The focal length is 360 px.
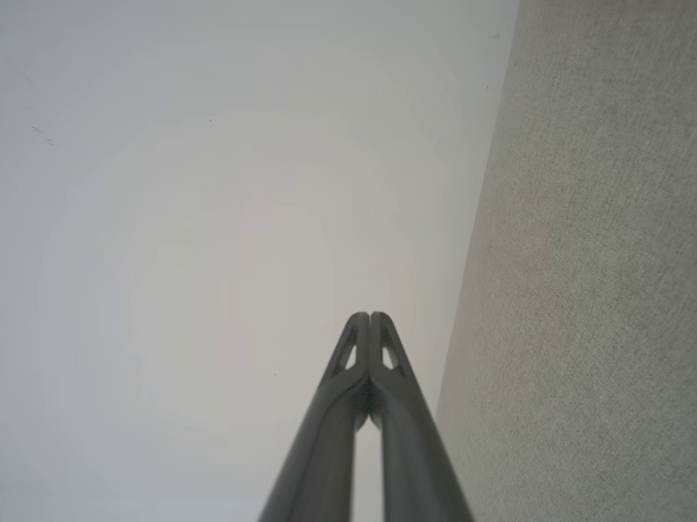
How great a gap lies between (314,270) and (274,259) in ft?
0.208

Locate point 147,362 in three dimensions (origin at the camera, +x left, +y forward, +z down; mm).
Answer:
(340, 620, 173)

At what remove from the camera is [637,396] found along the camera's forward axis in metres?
0.149

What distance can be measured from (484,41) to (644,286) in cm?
42.9

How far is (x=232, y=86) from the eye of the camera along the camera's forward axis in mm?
461

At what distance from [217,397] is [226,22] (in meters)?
0.591

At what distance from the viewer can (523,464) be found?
0.252 meters

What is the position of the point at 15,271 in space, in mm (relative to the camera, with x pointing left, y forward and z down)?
(498, 543, 16)

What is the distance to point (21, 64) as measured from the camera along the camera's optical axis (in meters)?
0.439

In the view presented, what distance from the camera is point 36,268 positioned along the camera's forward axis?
0.543 m

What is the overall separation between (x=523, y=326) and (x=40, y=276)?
0.660 m

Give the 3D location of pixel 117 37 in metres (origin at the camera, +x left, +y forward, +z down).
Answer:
(0.279, 0.434, -0.272)

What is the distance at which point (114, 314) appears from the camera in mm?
580

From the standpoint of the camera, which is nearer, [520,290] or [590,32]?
[590,32]

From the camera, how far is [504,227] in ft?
0.955

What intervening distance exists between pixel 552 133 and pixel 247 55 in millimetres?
386

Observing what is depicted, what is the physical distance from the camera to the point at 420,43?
0.448 metres

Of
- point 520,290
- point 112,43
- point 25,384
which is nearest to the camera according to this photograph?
point 520,290

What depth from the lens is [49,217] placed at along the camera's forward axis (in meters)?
0.513

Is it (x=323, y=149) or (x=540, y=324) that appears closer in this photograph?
(x=540, y=324)

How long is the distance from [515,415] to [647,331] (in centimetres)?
14.5

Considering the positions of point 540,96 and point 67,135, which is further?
point 67,135

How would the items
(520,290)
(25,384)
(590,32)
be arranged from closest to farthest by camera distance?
(590,32) < (520,290) < (25,384)
